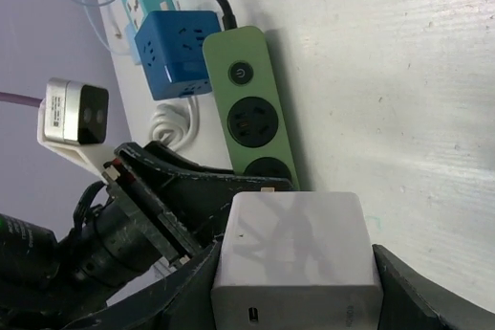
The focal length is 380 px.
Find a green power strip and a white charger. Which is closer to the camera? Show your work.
Green power strip: pixel (235, 53), depth ≈ 25.8 cm
White charger: pixel (297, 281), depth ≈ 11.7 cm
Compare the depths: 11.7 < 25.8
Answer: white charger
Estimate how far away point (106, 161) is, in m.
0.27
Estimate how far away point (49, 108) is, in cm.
24.9
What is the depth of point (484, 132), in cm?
18.2
